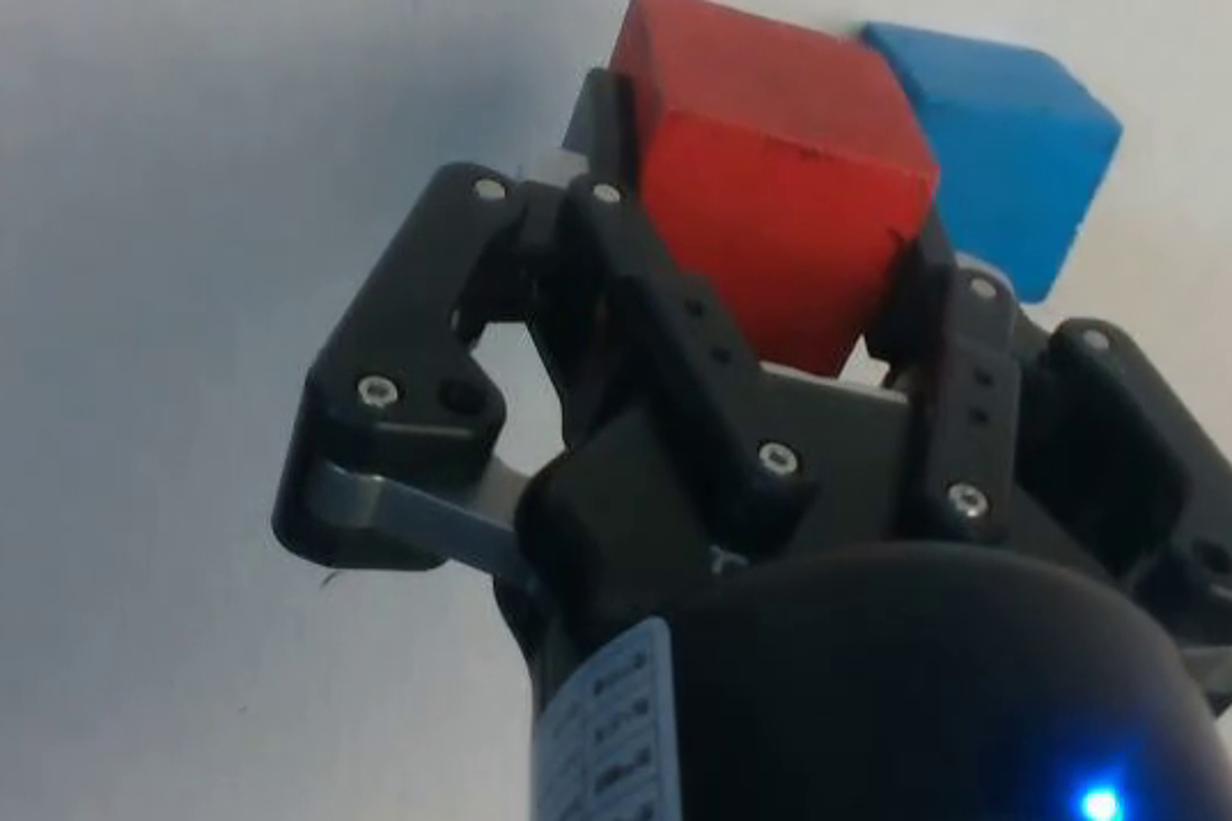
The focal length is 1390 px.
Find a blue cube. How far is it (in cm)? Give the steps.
Pixel: (1024, 141)
Endpoints: (870, 24), (1080, 223)
Span in pixels = sqrt((1080 - 870)**2 + (223 - 24)**2) = 289 px
Real span ~ 7.1 cm
Distance from the camera = focal length * real span / span in pixels = 1390 * 7.1 / 289 = 34.1 cm
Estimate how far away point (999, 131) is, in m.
0.32
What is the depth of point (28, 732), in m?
0.47
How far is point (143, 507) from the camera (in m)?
0.42
